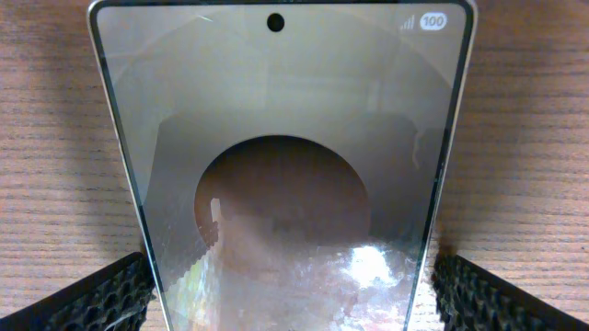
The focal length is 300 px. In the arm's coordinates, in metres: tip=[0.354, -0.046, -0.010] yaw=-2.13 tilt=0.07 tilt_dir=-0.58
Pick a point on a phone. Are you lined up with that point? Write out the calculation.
Phone: pixel (285, 99)
Going straight down, the gripper lands at: (293, 271)
Offset right in the picture ≈ -0.002 m
Offset up in the picture ≈ 0.056 m
Picture right, in the arm's axes = (cos(yaw), sin(yaw)) = (cos(-2.13), sin(-2.13)) = (-0.531, -0.848)
Picture up, in the arm's axes = (-sin(yaw), cos(yaw)) = (0.848, -0.531)
Move = offset right * picture right + offset up * picture up = -0.002 * (-0.531, -0.848) + 0.056 * (0.848, -0.531) = (0.049, -0.028) m
Target = tip + move = (0.354, -0.046) + (0.049, -0.028) = (0.403, -0.074) m
Length of the move = sqrt(0.049^2 + (-0.028)^2) = 0.056 m
Lined up (within 0.02 m)? 0.056 >= 0.02, so no
